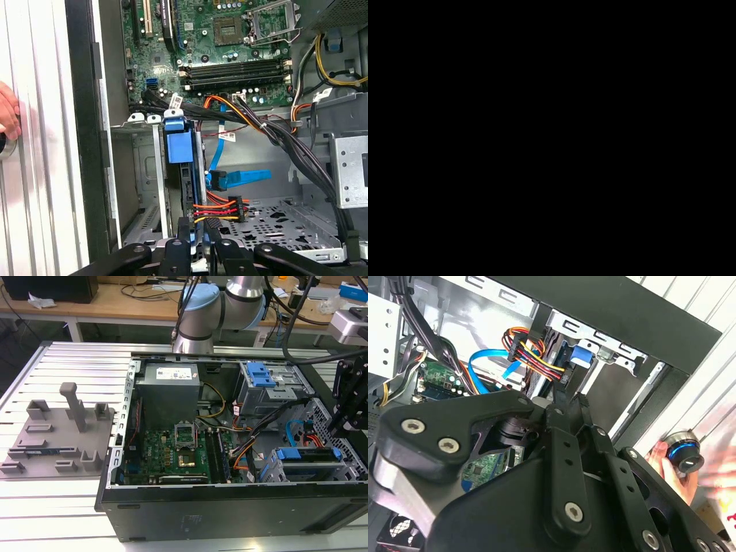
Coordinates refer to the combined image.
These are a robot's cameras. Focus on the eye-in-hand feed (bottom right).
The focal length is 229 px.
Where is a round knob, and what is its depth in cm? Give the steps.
Pixel: (683, 452)
Opposite edges: (674, 432), (693, 472)
Size in the image = √((693 − 674)² + (472 − 432)²) = 44 px
Physical size ≈ 7.8 cm
Depth = focal length × physical size ÷ size in the image = 229 × 7.8 ÷ 44 = 40.6 cm
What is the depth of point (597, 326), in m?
0.158
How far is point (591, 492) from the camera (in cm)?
8.3
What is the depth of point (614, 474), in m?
0.088
